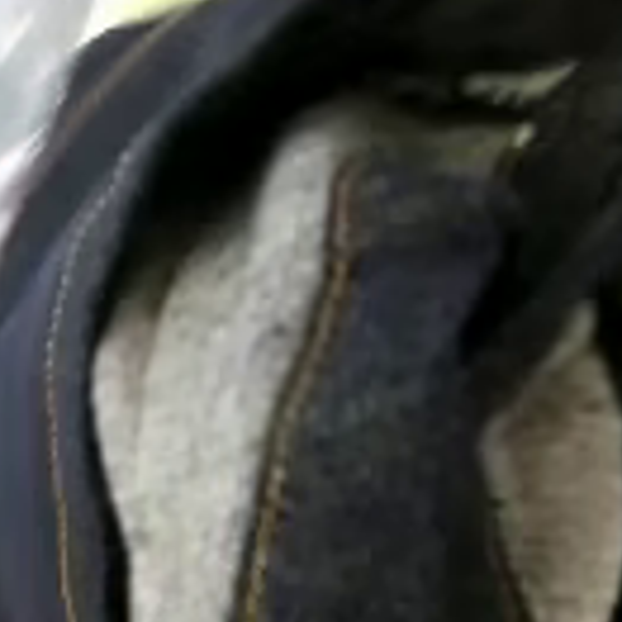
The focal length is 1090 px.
How far into the scene is the spot at (21,40), counting from the camera?

Roughly 27.4 inches

Give me the range from the camera to the spot at (49,68).

Roughly 26.8 inches

How much distance separates the camera from the spot at (30,11)?

Roughly 27.4 inches

Distance of the spot at (40,97) from the lens?

Roughly 26.9 inches

Checking: how far is the spot at (16,163) from my camera right now?

Roughly 27.1 inches

